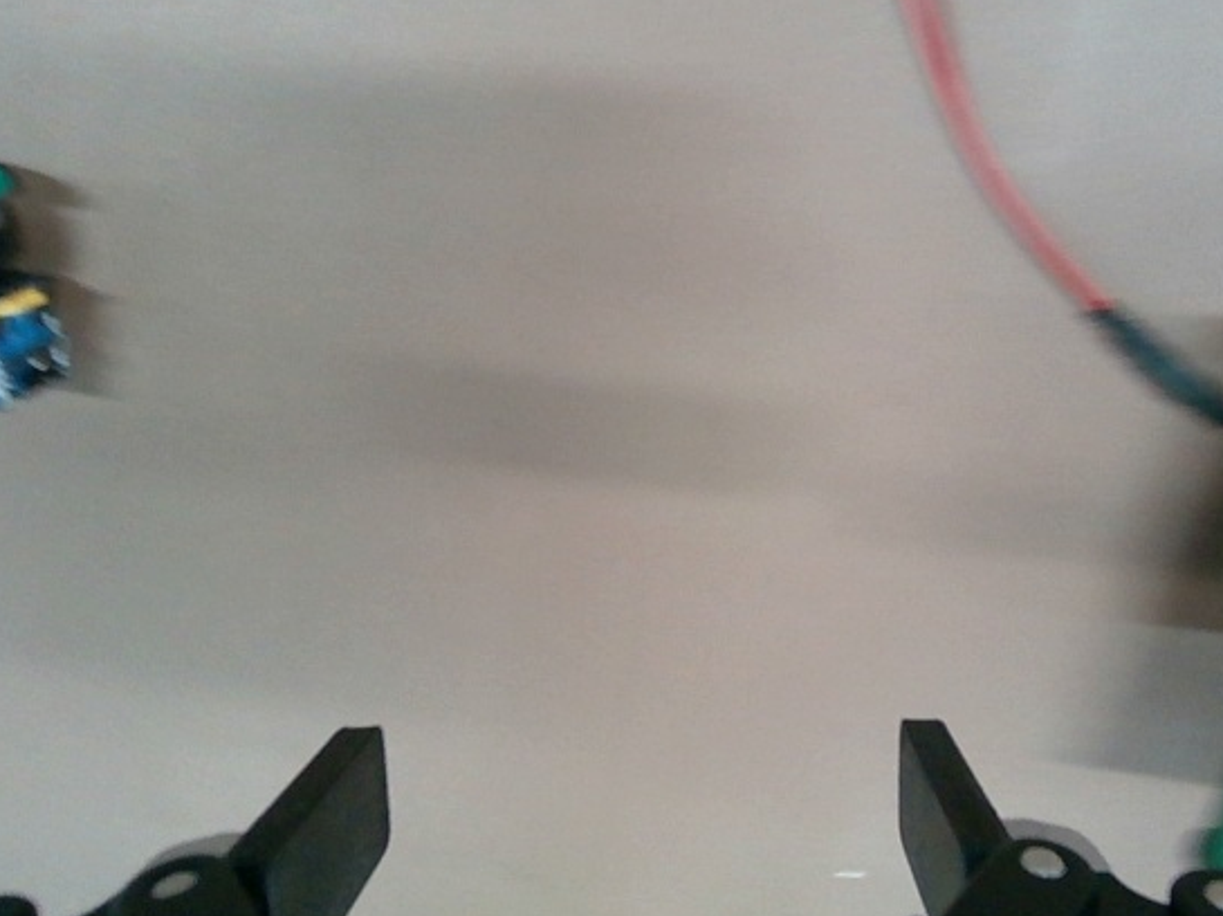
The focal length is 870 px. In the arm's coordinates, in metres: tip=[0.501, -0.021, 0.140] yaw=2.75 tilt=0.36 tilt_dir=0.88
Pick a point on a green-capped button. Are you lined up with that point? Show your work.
Green-capped button: at (7, 317)
Going straight down, the gripper lands at: (719, 414)
Gap right in the image ≈ -0.235 m
Gap up in the image ≈ 0.037 m
Image right, in the arm's axes = (cos(yaw), sin(yaw)) = (cos(2.75), sin(2.75)) = (-0.924, 0.382)
Image up, in the arm's axes = (-sin(yaw), cos(yaw)) = (-0.382, -0.924)
Move = gap right × image right + gap up × image up = -0.235 × (-0.924, 0.382) + 0.037 × (-0.382, -0.924) = (0.203, -0.124) m
New position = tip + move = (0.501, -0.021) + (0.203, -0.124) = (0.704, -0.145) m
Distance to move = √(0.203² + (-0.124)²) = 0.238 m
Lined up (within 0.02 m)? 0.238 ≥ 0.02, so no
